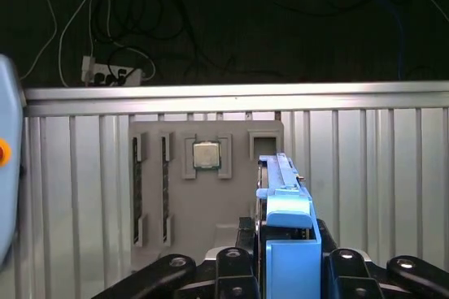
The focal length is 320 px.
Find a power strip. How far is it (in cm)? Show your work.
Pixel: (100, 75)
Edge pixels: (81, 69), (140, 81)
Span in the image = sqrt((140 - 81)^2 + (81 - 69)^2) = 60 px
Actual span: about 22.7 cm
Distance = focal length * actual span / span in the image = 320 * 22.7 / 60 = 121.1 cm
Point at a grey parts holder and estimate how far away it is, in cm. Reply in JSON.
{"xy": [193, 169], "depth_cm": 42.3}
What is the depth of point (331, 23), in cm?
130.2
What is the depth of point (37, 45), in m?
1.26
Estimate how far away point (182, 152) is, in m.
0.42
